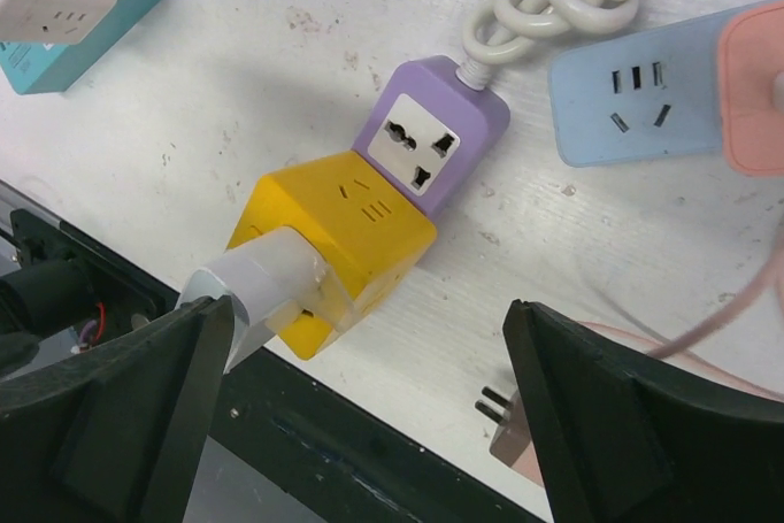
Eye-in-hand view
If a pan meant to centre the blue power strip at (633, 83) went the wrong way, which edge of the view would the blue power strip drift toward, left or right?
A. left B. right
=> B
To place a caption next to the blue power strip outside the gap between the blue power strip and the gripper, should it sit to the right or left of the blue power strip?
A. left B. right
=> B
If this image loads line by line from the top down, which of the blue power strip or the yellow adapter appears on screen first?
A. the yellow adapter B. the blue power strip
=> B
